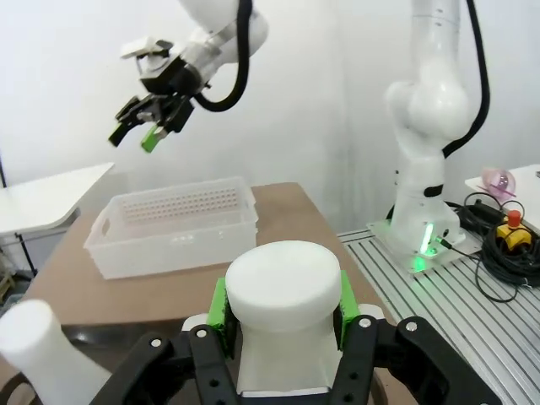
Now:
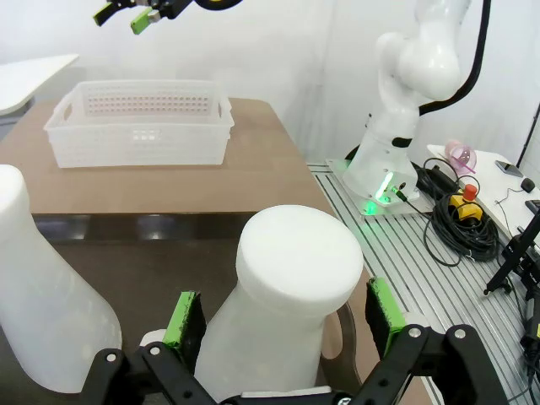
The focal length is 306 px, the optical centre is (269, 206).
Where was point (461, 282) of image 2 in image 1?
[520, 314]
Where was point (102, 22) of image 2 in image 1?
[117, 143]
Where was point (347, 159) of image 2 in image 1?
[388, 218]
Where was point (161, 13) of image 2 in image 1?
[167, 129]
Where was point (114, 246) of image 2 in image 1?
hidden
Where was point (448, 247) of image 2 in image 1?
[503, 282]
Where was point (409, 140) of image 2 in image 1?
[440, 187]
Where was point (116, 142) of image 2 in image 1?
[153, 252]
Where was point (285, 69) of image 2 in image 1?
[313, 140]
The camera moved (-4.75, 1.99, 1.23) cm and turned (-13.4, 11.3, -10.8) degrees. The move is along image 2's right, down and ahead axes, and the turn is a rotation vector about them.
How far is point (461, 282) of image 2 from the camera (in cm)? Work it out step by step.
Match in image 1: (520, 314)
Lens distortion: too large to triangulate
Estimated depth ≈ 55.4 cm
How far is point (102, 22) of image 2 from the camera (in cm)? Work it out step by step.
Match in image 1: (117, 143)
Lens distortion: too large to triangulate
Estimated depth ≈ 35.2 cm
